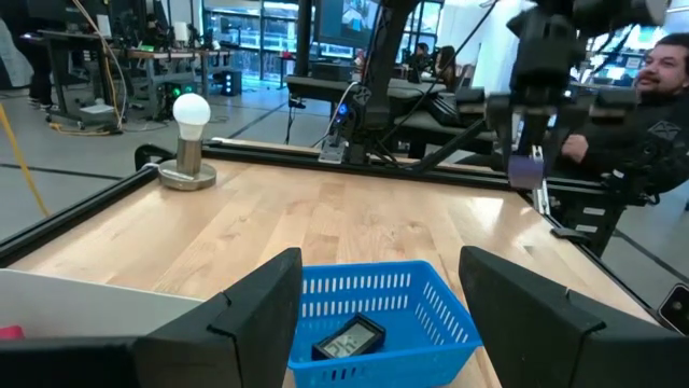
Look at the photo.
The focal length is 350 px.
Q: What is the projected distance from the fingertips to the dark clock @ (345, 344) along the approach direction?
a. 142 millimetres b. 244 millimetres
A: a
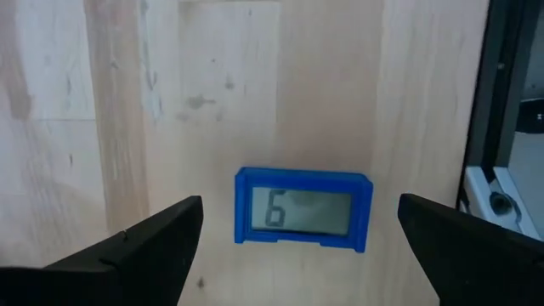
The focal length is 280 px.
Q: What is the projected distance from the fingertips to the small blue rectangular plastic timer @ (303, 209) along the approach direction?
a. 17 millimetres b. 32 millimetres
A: a
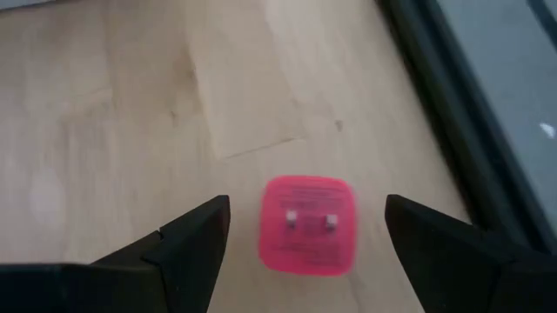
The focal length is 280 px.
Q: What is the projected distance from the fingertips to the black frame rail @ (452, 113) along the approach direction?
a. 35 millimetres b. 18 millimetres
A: a
